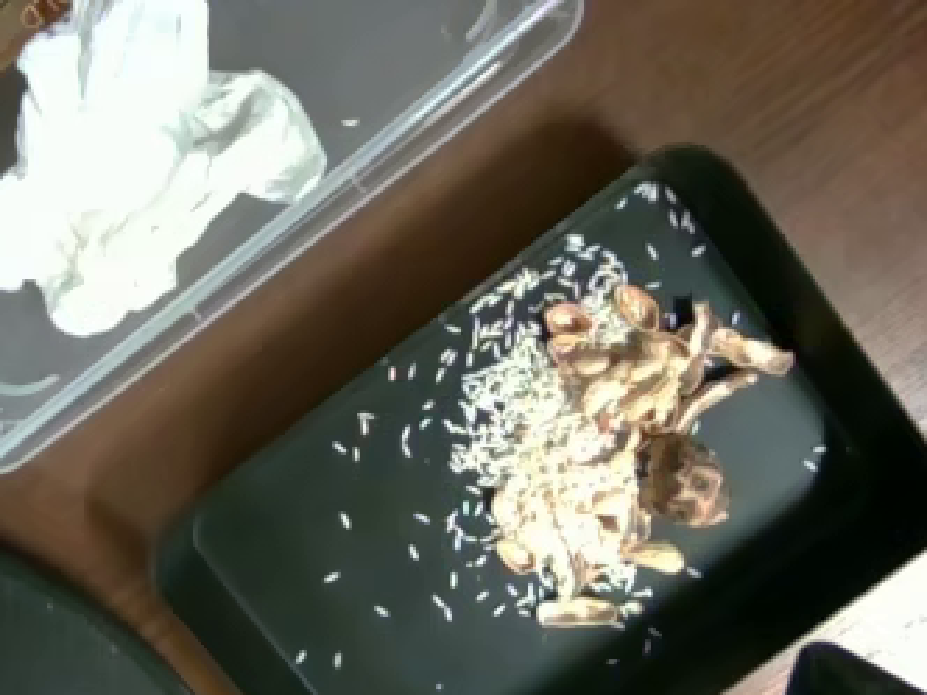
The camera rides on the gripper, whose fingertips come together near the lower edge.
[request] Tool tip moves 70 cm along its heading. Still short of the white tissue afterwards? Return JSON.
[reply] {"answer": false}
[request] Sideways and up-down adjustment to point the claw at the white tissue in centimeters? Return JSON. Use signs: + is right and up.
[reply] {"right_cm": -7.0, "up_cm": 0.6}
